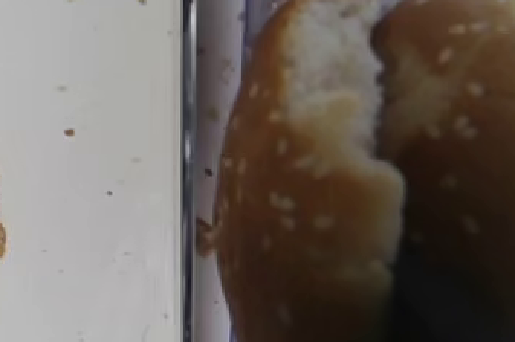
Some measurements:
What 3D move, in the hand's own frame, puts the fingertips on the sesame bun halves at (427, 214)?
(1) right by 4cm / up by 2cm / back by 1cm
(2) left by 4cm / up by 2cm / back by 1cm
Answer:
(1)
